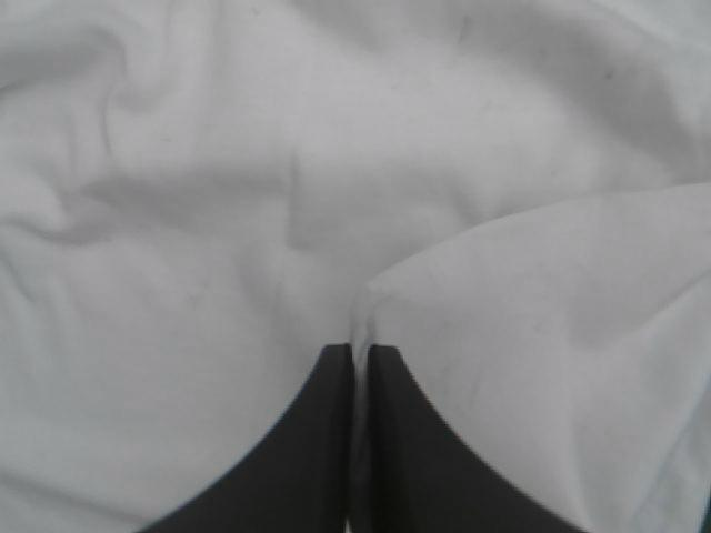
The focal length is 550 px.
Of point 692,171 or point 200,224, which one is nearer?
point 692,171

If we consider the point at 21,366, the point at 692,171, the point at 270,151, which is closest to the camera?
the point at 692,171

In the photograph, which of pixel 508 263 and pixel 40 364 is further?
pixel 40 364

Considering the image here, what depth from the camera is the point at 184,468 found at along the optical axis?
22.3 cm

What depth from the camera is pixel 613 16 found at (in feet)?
0.488

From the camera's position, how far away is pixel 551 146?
0.537 ft

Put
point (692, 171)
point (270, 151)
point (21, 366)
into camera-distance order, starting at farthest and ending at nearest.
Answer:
point (21, 366) → point (270, 151) → point (692, 171)

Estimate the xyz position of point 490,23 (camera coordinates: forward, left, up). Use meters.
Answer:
(0.160, -0.040, 0.063)

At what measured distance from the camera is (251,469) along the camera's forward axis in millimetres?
73

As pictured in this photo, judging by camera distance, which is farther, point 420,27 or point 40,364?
point 40,364

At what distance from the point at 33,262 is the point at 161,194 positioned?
0.238 ft

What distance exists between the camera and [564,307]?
0.166m

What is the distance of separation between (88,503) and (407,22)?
0.778ft

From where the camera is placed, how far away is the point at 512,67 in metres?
0.163

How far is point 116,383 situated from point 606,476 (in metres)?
0.186

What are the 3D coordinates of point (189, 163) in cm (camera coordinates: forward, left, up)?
(20.6, 6.2, 2.9)

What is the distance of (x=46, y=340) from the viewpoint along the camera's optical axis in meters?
0.240

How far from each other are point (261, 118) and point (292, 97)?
1.4 centimetres

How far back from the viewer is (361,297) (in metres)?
0.186

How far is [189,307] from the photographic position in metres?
0.214

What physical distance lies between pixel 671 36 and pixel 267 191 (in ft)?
0.430

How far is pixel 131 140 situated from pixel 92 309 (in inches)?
2.87

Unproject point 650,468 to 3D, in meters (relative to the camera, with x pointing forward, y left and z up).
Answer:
(0.160, -0.086, -0.066)
